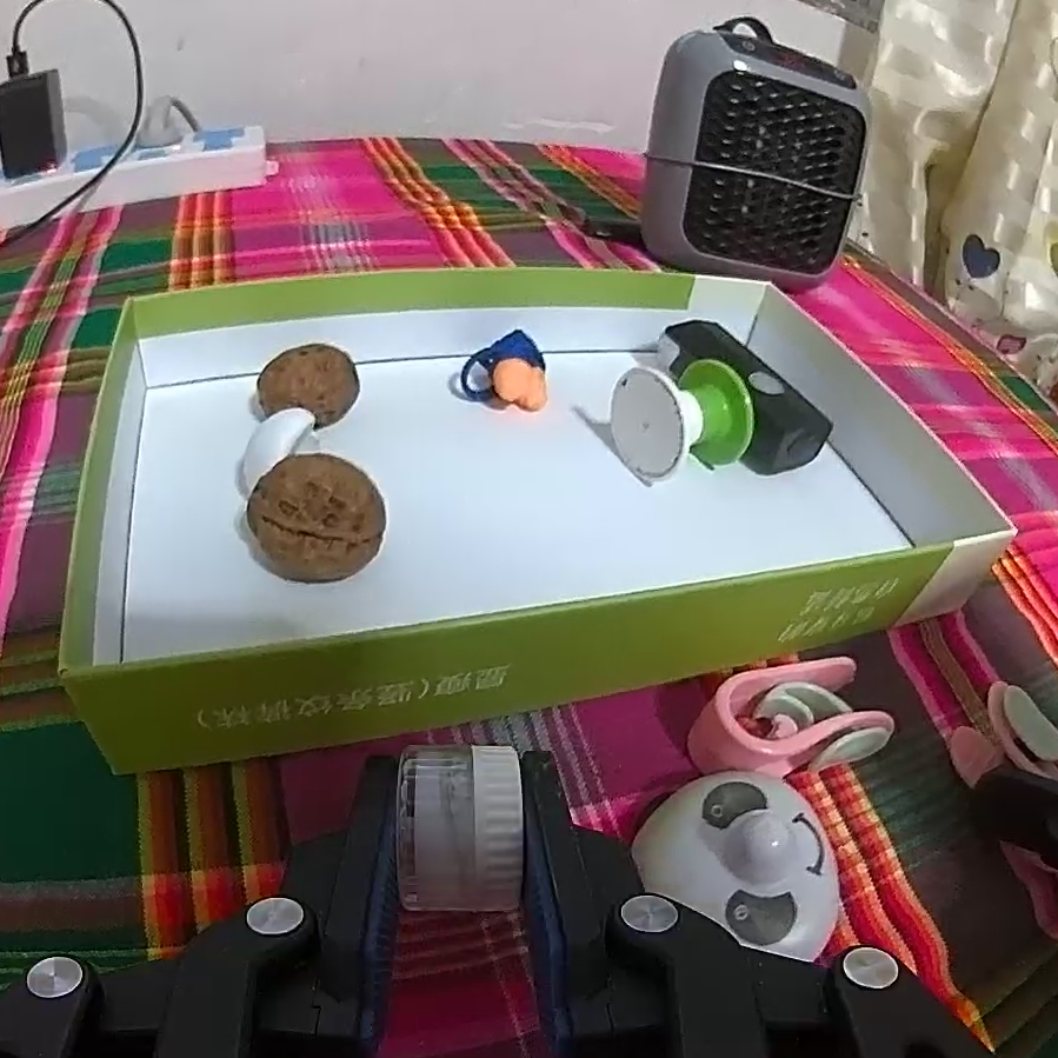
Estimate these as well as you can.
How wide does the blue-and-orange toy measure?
0.026 m or so.
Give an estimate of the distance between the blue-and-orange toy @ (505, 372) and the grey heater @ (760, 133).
Roughly 0.202 m in a straight line.
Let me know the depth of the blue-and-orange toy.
Close to 0.216 m.
